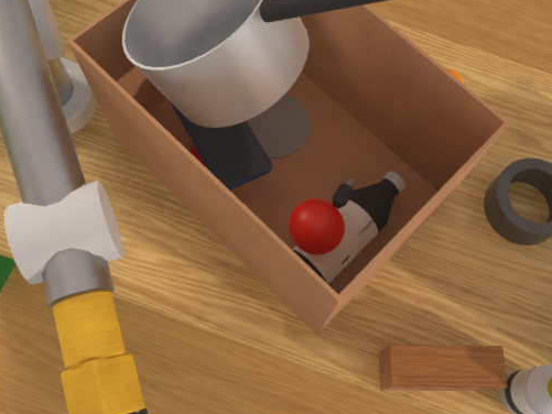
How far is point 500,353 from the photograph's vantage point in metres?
0.687

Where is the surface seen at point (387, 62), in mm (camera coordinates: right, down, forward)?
(128, -167, 701)

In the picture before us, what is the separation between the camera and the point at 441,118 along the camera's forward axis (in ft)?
2.289

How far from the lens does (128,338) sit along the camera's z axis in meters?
1.467

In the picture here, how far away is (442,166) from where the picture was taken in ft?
2.527

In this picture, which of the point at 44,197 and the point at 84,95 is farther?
the point at 84,95

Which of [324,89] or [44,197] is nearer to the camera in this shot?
[44,197]

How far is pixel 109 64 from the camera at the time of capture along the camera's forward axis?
0.709 meters

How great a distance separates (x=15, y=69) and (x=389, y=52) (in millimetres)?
391

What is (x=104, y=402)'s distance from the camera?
0.559 m

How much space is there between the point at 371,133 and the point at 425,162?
95 millimetres

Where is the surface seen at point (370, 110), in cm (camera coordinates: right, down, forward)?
(12.6, -12.8, 80.8)

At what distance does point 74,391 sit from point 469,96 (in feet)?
1.593

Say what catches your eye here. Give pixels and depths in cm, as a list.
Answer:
- plug [344, 193]: 68.9 cm
- block [442, 368]: 68.0 cm

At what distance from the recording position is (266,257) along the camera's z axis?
653mm

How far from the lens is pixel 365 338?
2.486 feet

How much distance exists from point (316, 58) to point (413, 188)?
0.718 feet
